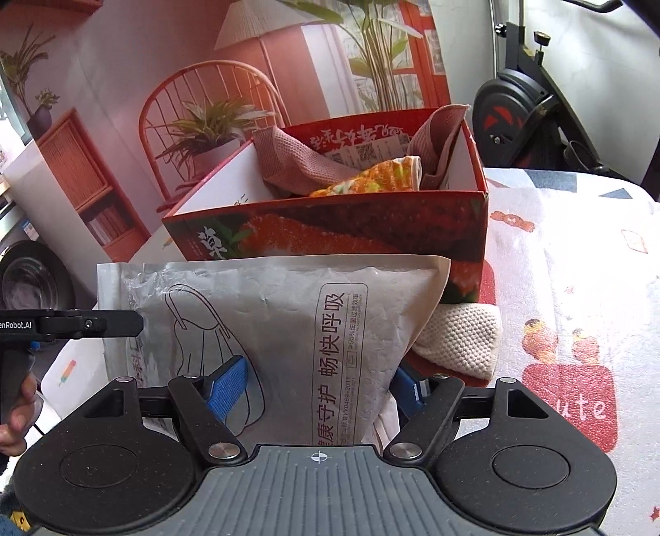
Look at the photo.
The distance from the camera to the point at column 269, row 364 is 140 mm.
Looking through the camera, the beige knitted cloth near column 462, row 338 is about 214 mm away.
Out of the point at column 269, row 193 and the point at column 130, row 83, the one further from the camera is the point at column 130, row 83.
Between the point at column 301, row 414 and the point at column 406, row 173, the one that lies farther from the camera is the point at column 406, row 173.
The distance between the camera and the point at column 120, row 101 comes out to 596 mm.
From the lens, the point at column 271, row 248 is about 271 mm away.
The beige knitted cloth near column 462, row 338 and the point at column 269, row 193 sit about 348 mm from each other.
